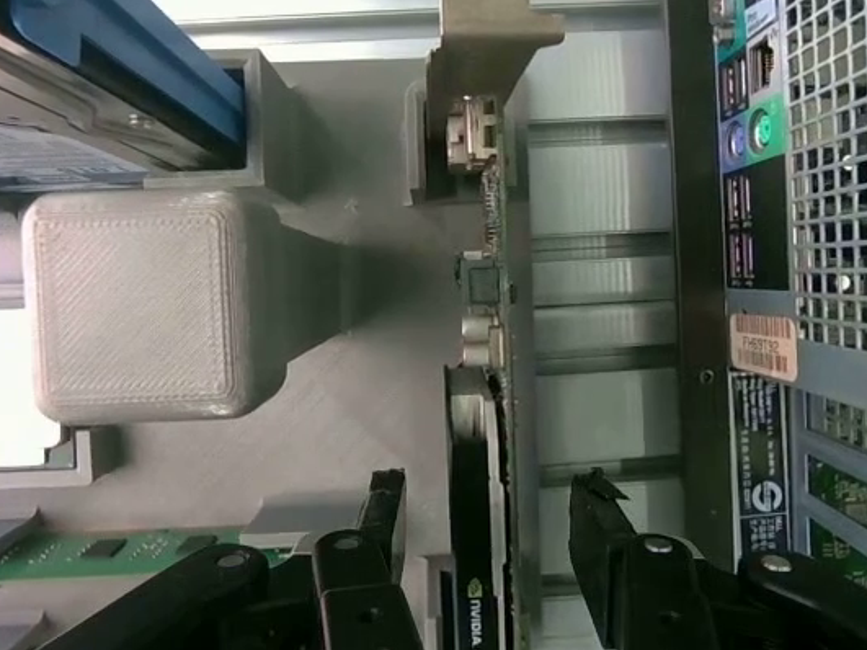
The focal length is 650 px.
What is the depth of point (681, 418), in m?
0.212
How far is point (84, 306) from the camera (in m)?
0.076
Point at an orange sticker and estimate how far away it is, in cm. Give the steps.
Position in the image: (761, 340)
Endpoints: (764, 316), (764, 374)
Size in pixels = 374 - 316 = 58 px
Real size ≈ 1.7 cm
Depth = focal length · real size / size in pixels = 650 · 1.7 / 58 = 19.1 cm
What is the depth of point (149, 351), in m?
0.076
